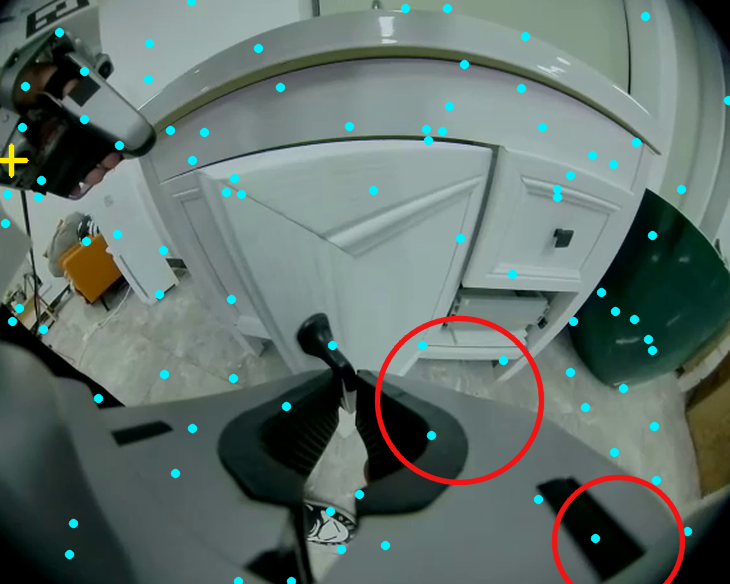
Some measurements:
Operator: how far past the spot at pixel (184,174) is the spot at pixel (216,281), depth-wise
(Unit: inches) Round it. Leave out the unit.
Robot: 7
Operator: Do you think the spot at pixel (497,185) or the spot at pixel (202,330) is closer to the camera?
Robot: spot at pixel (497,185)
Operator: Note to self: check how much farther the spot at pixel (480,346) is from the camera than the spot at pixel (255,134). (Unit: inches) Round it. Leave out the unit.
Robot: 12
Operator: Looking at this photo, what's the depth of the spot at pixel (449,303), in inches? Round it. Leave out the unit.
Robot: 15
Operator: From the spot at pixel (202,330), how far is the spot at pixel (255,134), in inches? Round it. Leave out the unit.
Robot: 36
